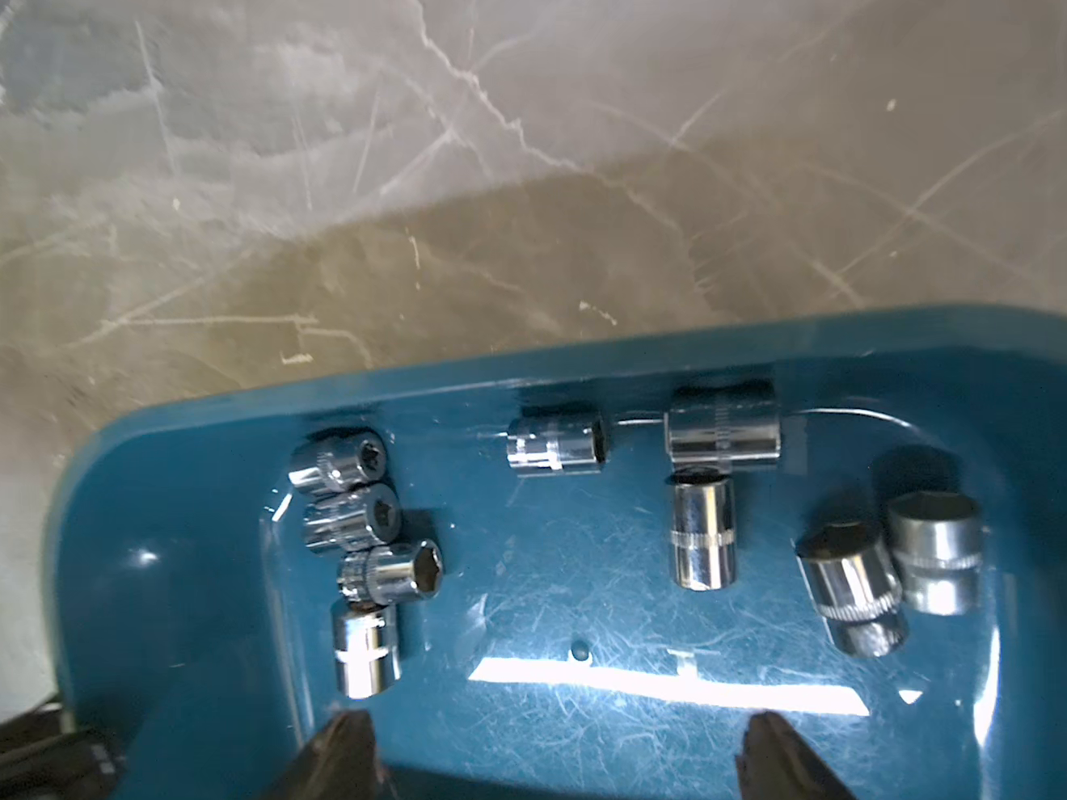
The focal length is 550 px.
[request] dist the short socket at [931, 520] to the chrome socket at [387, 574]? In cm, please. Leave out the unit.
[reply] 14.2
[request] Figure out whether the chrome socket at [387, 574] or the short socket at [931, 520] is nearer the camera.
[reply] short socket
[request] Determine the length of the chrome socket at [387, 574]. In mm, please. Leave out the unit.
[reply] 32
